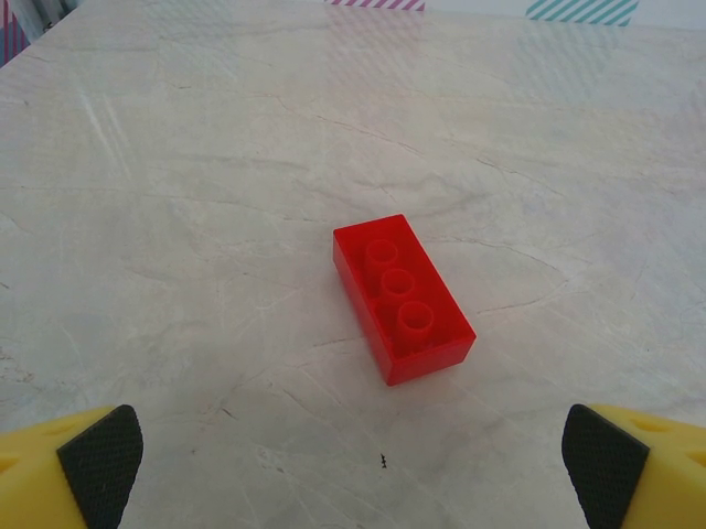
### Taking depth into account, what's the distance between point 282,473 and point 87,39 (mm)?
358

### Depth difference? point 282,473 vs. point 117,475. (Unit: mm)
56

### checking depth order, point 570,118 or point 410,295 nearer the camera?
point 410,295

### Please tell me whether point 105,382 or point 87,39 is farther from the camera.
point 87,39

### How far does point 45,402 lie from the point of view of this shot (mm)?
154

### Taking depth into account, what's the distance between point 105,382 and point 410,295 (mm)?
118

